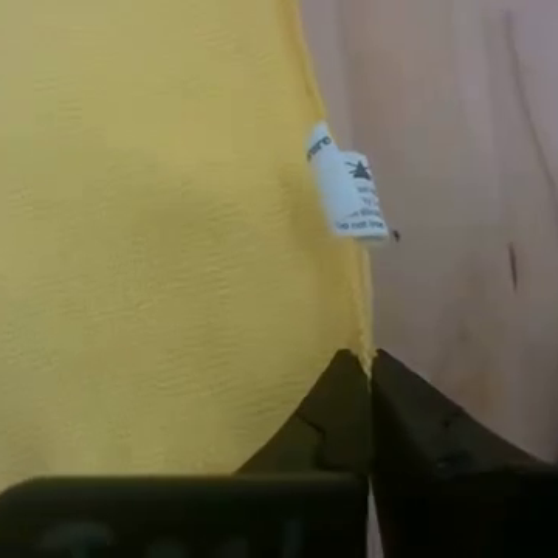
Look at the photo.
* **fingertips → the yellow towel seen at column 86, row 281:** 67 mm.
